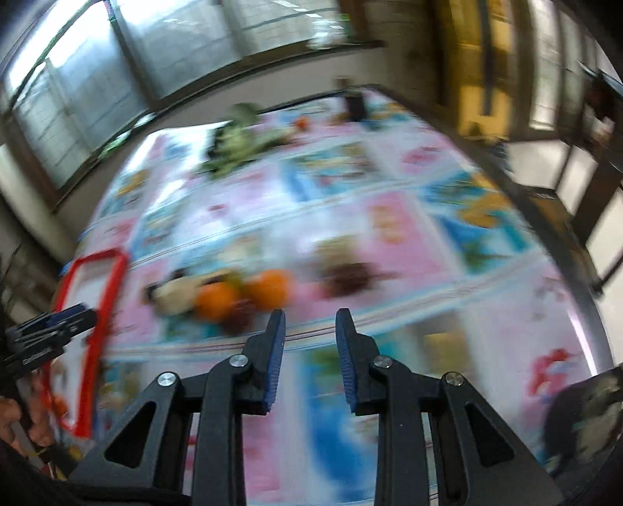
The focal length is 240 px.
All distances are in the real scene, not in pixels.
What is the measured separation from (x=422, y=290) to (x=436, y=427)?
0.431 ft

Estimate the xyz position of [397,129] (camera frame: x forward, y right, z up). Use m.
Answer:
(0.334, 0.146, 0.208)

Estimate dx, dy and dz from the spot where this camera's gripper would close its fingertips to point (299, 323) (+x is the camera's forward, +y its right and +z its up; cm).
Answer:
(5.8, -0.9, -1.7)

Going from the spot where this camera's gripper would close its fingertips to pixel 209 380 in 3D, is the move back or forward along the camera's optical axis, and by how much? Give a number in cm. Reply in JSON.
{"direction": "back", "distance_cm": 6.4}

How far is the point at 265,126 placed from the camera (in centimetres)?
49.0

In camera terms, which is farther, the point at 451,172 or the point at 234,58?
the point at 234,58

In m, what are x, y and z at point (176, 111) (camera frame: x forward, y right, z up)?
(1.008, -0.734, 0.808)

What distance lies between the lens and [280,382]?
16.0cm

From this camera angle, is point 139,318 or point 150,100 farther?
point 150,100

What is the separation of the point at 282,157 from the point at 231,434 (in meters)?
0.380

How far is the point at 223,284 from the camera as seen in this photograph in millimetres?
199

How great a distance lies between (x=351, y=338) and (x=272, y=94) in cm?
134.1

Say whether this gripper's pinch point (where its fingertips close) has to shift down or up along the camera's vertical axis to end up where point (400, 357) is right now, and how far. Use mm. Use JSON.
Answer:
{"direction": "down", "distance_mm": 34}

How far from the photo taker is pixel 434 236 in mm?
201

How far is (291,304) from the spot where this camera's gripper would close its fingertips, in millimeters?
73

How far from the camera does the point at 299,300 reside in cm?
20.1

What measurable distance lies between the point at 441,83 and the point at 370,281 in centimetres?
141.3

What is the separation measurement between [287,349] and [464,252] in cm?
17.3

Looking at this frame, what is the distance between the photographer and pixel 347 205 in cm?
25.5

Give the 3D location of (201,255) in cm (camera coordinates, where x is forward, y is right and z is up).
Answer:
(27.0, -13.0, 0.1)

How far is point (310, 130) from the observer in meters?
0.414

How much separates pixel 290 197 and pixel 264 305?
6.19 inches

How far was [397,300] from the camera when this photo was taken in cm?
17.6

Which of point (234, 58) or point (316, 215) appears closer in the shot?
point (316, 215)

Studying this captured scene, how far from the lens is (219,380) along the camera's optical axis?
0.217 ft

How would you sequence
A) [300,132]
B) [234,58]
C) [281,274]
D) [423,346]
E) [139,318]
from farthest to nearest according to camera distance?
1. [234,58]
2. [300,132]
3. [139,318]
4. [281,274]
5. [423,346]

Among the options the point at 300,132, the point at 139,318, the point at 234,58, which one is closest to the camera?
the point at 139,318
